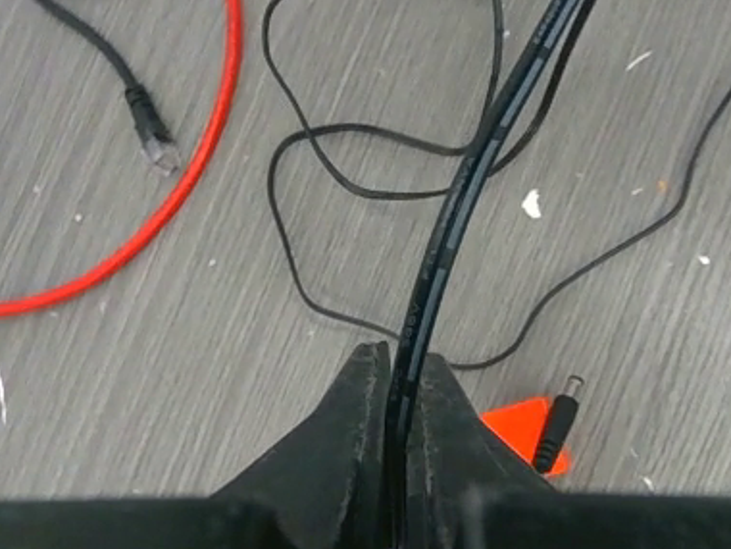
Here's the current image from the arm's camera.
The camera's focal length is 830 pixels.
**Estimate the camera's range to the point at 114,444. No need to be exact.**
The depth is 34 centimetres.

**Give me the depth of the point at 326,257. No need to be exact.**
That's 33 centimetres.

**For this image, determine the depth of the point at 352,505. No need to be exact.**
8 centimetres or so.

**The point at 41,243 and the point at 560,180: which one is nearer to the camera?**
the point at 560,180

